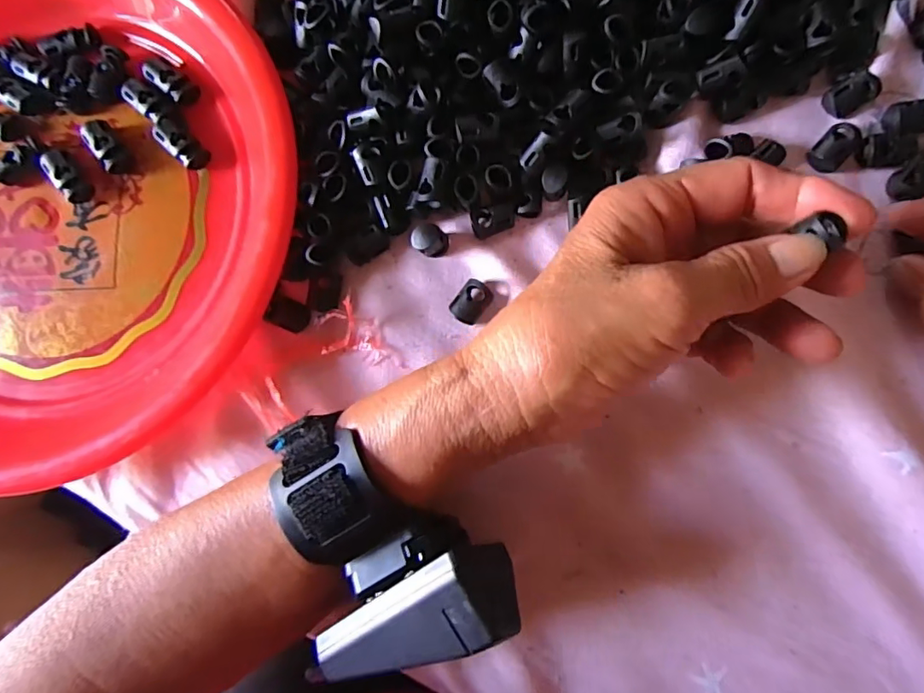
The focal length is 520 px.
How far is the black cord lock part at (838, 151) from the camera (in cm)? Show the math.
Opposite edges: (857, 126), (816, 171)
Physical span ≈ 2.7 cm
Span in pixels = √((857 − 816)² + (171 − 126)²) = 61 px
Depth = focal length × physical span ÷ span in pixels = 520 × 2.7 ÷ 61 = 23.0 cm
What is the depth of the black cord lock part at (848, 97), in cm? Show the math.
Opposite edges: (826, 112), (877, 76)
Physical span ≈ 2.7 cm
Span in pixels = √((877 − 826)² + (112 − 76)²) = 62 px
Depth = focal length × physical span ÷ span in pixels = 520 × 2.7 ÷ 62 = 22.6 cm
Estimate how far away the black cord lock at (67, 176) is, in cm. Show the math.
Opposite edges: (44, 150), (90, 203)
Physical span ≈ 3.4 cm
Span in pixels = √((90 − 44)² + (203 − 150)²) = 70 px
Depth = focal length × physical span ÷ span in pixels = 520 × 3.4 ÷ 70 = 25.3 cm
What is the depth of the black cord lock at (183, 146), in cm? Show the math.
Opposite edges: (158, 117), (201, 169)
Physical span ≈ 3.3 cm
Span in pixels = √((201 − 158)² + (169 − 117)²) = 67 px
Depth = focal length × physical span ÷ span in pixels = 520 × 3.3 ÷ 67 = 25.6 cm
